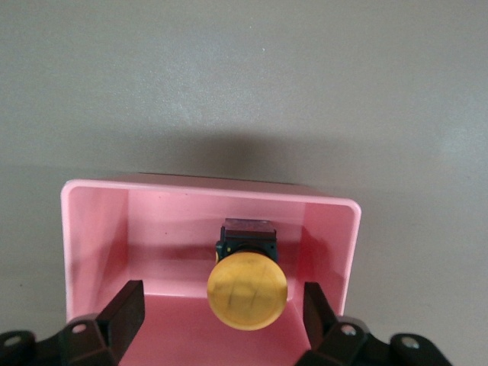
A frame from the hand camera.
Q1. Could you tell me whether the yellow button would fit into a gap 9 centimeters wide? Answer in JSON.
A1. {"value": true}

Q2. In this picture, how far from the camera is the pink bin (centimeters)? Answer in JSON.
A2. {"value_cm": 21.3}

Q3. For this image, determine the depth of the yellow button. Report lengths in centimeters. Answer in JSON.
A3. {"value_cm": 13.9}

